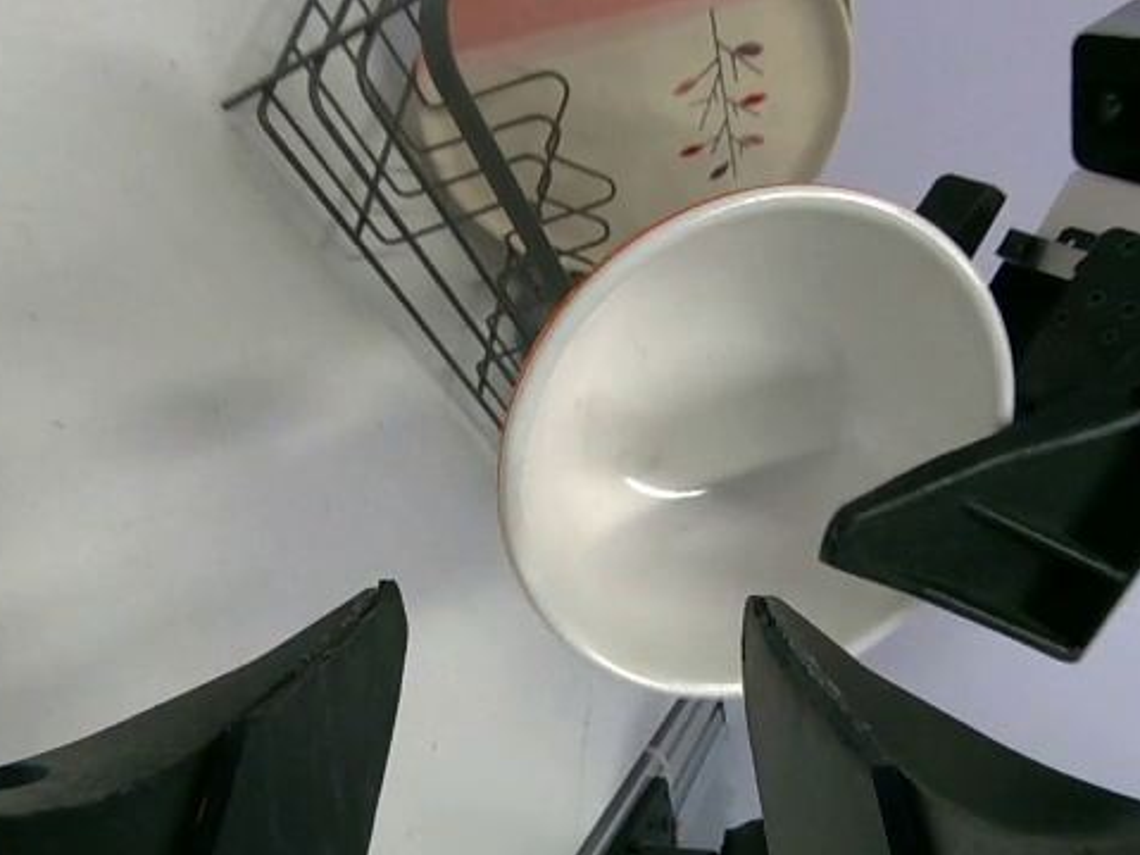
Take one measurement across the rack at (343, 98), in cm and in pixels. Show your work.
Physical size ~ 12.1 cm
Opposite edges: (343, 241), (541, 72)
Size in pixels = sqrt((541 - 343)**2 + (241 - 72)**2) = 260 px
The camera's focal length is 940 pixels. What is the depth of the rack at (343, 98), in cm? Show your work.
Depth = focal length * physical size / size in pixels = 940 * 12.1 / 260 = 43.7 cm
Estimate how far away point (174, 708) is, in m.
0.095
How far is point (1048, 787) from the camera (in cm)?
7.5
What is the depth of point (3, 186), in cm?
26.6
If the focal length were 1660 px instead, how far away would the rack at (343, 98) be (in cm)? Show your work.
Depth = focal length * physical size / size in pixels = 1660 * 12.1 / 260 = 77.3 cm
